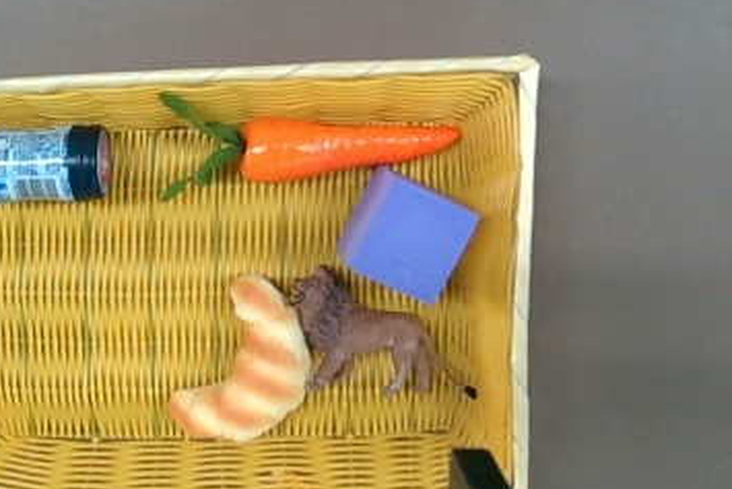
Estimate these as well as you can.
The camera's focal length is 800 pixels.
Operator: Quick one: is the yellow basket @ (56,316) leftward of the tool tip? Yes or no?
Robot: Yes
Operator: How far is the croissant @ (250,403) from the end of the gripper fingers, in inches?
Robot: The fingertips are 14.4 in from the croissant @ (250,403).
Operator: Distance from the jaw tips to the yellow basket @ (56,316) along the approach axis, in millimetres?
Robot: The yellow basket @ (56,316) is 377 mm ahead.
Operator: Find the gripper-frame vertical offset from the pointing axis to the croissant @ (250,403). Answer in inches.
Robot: The TCP, moving up or down in the end effector's frame to center on the croissant @ (250,403), needs to go 5.1 in down.
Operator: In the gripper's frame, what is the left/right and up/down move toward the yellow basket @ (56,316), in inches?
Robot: To line the gripper up with the yellow basket @ (56,316) in its own frame, it should move 5.3 in left and 3.2 in down.
